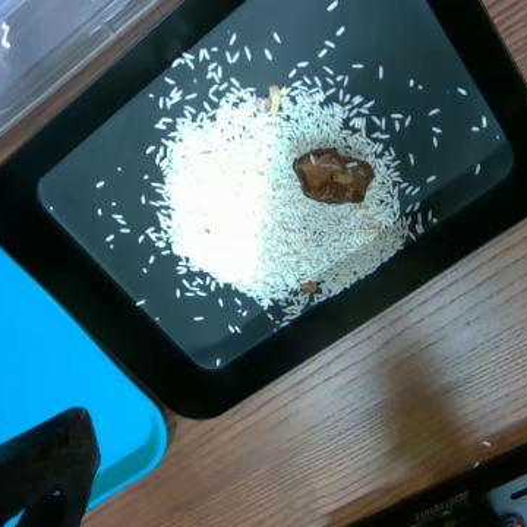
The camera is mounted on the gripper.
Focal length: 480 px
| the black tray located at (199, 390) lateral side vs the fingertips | left |
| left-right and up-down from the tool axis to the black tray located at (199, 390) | left 8.4 centimetres, down 14.3 centimetres |
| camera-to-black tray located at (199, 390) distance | 32.4 centimetres |
